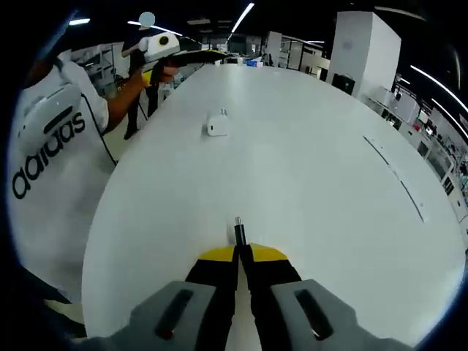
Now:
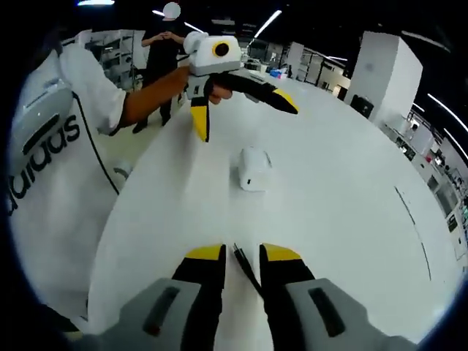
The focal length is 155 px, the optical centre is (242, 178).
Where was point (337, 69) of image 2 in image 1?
[317, 52]
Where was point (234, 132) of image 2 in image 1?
[207, 107]
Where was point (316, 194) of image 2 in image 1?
[271, 135]
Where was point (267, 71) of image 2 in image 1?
[244, 62]
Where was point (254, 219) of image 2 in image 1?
[217, 151]
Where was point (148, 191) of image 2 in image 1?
[143, 148]
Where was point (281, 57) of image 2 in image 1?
[261, 48]
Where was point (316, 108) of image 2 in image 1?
[287, 85]
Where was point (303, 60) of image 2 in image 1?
[283, 48]
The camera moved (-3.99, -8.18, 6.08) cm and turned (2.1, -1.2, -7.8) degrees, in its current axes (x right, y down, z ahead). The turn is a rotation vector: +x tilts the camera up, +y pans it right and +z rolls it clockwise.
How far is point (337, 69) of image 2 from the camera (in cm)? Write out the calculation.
Match in image 1: (317, 52)
Lens distortion: too large to triangulate
Depth by eye ≈ 410.2 cm
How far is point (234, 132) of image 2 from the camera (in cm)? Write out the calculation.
Match in image 1: (207, 107)
Lens distortion: too large to triangulate
Depth by eye ≈ 29.4 cm
